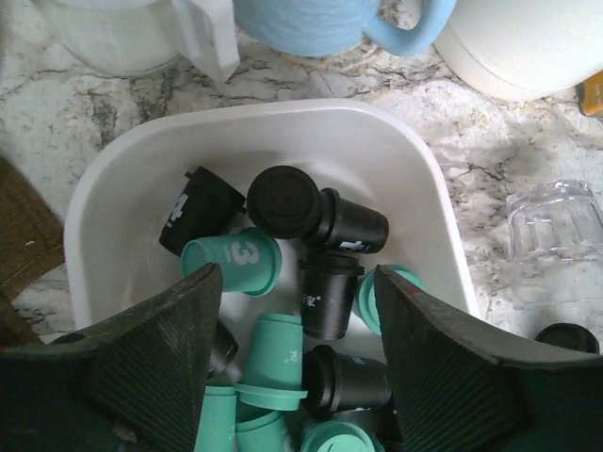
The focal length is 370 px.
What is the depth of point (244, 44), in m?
0.23
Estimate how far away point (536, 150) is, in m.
0.27
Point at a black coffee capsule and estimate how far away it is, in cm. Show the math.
Location: (330, 280)
Edge pixels: (331, 254), (331, 339)
Apparent size = 339 - 254 = 85 px
True size ≈ 4.4 cm
Distance from the camera = focal length · true size / apparent size = 370 · 4.4 / 85 = 19.2 cm
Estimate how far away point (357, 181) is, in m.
0.22
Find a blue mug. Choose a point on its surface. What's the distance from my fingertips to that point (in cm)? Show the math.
Where the fingertips would meet: pixel (285, 271), depth ≈ 15.0 cm
Blue mug: pixel (317, 28), depth ≈ 20.5 cm
Ahead = object depth - fingertip depth = 20.5 - 15.0 = 5.5 cm
Right of the fingertips ≈ 1.5 cm
Down from the fingertips ≈ -12.9 cm
Distance = √(ahead² + right² + down²) = √(5.5² + 1.5² + (-12.9)²) = 14.1 cm
